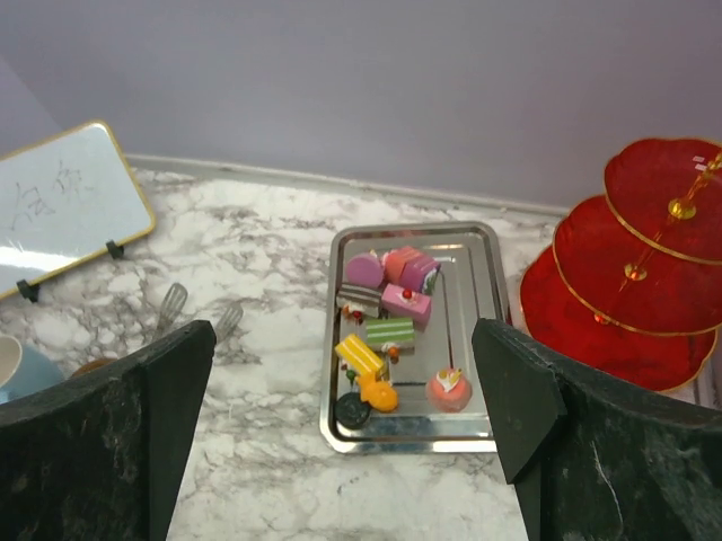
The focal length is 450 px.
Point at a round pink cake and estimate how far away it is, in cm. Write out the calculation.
Location: (364, 269)
Edges: (345, 271), (382, 271)
Size in pixels = 382 - 345 = 37 px
Physical size ≈ 5.4 cm
Depth = focal length × physical size / size in pixels = 450 × 5.4 / 37 = 65.7 cm
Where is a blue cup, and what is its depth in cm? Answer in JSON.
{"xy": [28, 372], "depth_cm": 56.3}
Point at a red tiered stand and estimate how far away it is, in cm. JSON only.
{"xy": [623, 293], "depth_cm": 49.4}
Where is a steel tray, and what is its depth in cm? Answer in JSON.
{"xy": [469, 292], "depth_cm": 65.1}
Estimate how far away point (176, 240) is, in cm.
76.7
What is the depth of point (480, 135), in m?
0.651
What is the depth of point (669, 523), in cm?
6.2
